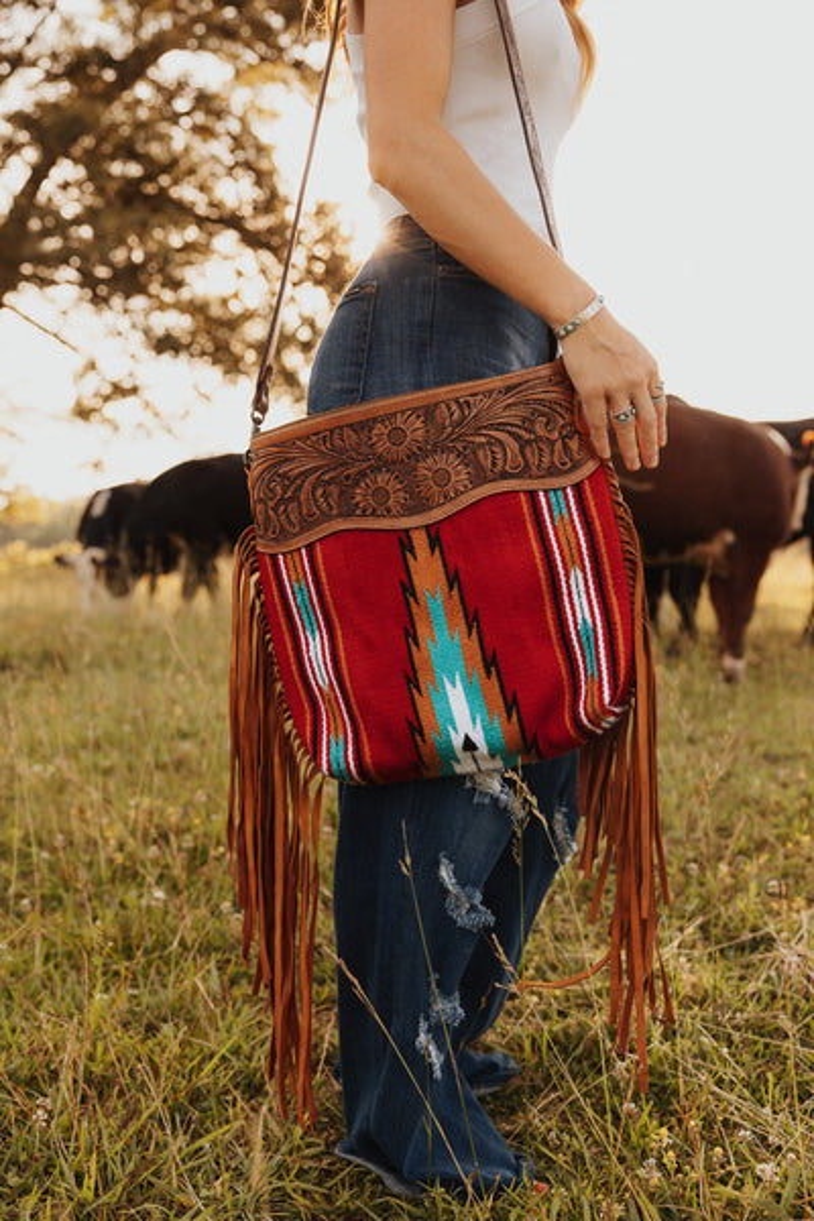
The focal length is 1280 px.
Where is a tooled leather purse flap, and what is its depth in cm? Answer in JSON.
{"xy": [418, 458], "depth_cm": 144.0}
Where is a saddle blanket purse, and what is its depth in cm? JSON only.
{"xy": [438, 648], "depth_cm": 146.1}
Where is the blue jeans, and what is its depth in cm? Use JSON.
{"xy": [430, 837], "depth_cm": 154.3}
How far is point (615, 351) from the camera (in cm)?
138.2
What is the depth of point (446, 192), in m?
1.364
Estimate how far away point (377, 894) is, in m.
1.602
